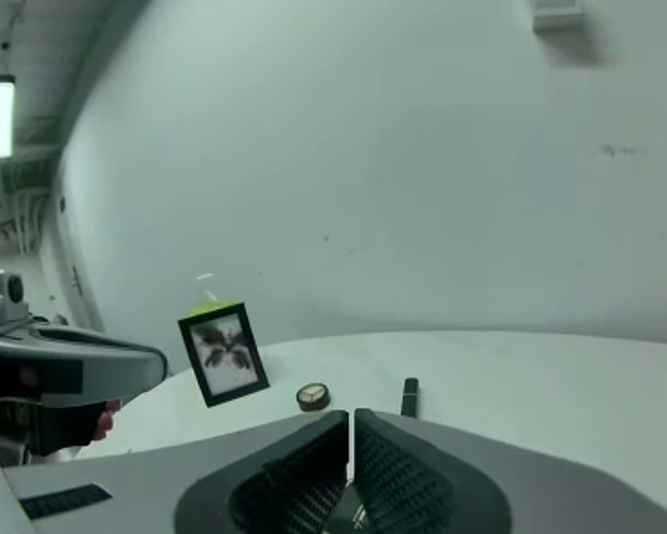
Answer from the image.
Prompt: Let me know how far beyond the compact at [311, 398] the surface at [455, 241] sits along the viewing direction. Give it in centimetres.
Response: 10.6 cm

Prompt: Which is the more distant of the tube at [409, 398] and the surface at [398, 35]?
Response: the surface at [398, 35]

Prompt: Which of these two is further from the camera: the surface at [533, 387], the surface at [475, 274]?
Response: the surface at [475, 274]

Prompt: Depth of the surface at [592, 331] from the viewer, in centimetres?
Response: 37.2 cm

